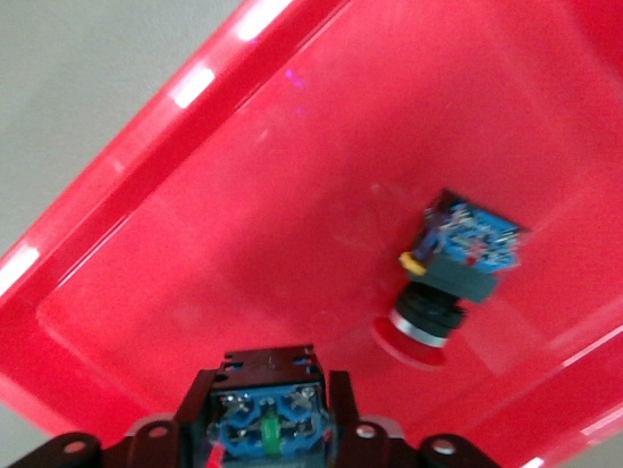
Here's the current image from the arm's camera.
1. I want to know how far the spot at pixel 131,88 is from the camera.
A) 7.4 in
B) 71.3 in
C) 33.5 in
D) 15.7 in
A)
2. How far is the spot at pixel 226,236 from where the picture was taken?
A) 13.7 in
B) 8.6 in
B)
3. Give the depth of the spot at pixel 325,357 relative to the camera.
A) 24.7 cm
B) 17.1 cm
A)
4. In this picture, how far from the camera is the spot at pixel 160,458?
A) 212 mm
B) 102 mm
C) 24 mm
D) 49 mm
B)
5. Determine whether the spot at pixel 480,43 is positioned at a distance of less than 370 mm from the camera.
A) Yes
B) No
A)
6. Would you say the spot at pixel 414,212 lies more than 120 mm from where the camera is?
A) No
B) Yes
B)
